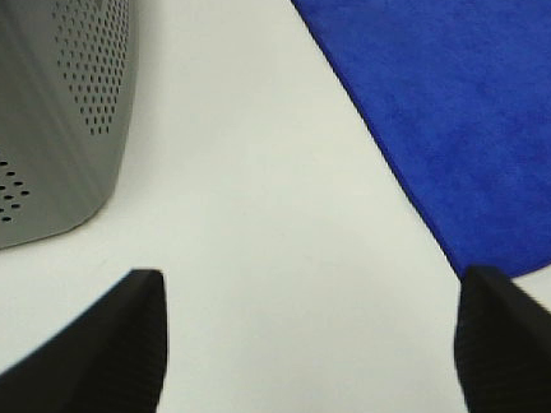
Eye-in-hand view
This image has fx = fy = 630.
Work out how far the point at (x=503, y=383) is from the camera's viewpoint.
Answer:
roughly 3.9 inches
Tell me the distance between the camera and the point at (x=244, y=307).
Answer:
roughly 16.1 inches
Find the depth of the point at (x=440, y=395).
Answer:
roughly 14.2 inches
